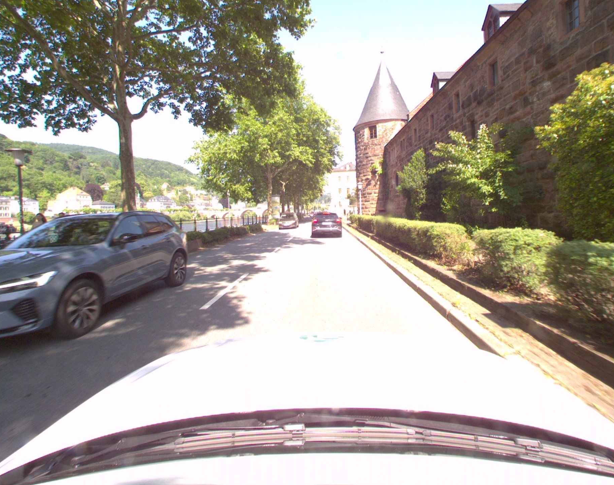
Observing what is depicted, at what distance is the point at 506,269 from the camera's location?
456 centimetres

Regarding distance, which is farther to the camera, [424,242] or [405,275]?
[424,242]

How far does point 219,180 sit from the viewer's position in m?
37.4

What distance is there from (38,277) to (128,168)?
10471 millimetres

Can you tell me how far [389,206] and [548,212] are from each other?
2636 centimetres

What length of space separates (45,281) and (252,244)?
12.4 metres

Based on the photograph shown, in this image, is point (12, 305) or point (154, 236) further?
point (154, 236)

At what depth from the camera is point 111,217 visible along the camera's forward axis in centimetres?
625

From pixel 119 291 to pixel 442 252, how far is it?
6298mm

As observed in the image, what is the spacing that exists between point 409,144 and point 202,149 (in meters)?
24.4

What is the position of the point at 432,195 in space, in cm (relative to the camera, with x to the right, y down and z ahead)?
(794, -292, 2007)

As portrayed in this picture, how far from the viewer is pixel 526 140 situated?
12.0m

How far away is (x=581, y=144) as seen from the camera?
6.81m

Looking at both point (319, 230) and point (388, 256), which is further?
point (319, 230)

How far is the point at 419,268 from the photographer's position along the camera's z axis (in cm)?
756

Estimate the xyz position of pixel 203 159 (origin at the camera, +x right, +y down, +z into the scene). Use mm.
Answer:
(-11907, -9557, 37742)

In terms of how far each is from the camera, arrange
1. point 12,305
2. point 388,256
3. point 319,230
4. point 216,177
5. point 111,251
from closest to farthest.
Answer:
point 12,305, point 111,251, point 388,256, point 319,230, point 216,177

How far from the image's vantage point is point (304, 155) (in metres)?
37.9

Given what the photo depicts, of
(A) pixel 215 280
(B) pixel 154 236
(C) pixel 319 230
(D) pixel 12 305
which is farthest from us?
(C) pixel 319 230

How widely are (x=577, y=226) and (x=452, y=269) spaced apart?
12.4 ft

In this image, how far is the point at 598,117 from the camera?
654cm

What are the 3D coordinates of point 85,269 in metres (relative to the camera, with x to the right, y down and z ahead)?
(-3.00, 0.35, 4.66)

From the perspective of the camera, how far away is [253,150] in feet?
112
